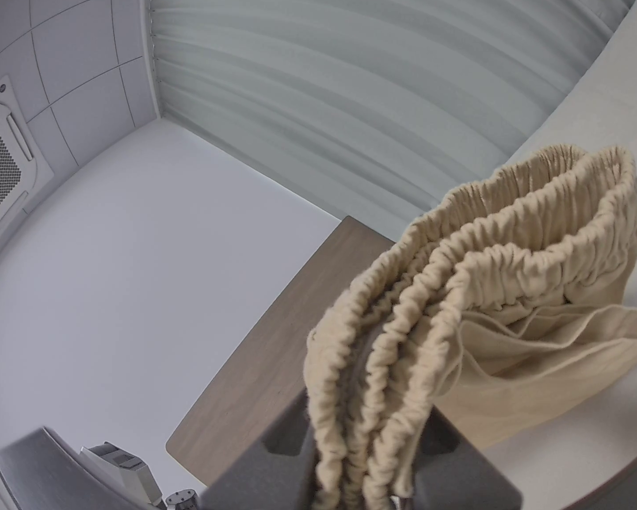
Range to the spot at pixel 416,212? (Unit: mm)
1077 millimeters from the camera.

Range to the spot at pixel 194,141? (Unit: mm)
1668 millimeters from the camera.

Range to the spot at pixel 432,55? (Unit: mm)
564 millimeters from the camera.

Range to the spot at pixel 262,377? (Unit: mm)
900 millimeters from the camera.

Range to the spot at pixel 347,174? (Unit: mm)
1166 millimeters from the camera.

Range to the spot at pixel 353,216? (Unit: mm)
1312 millimeters from the camera.

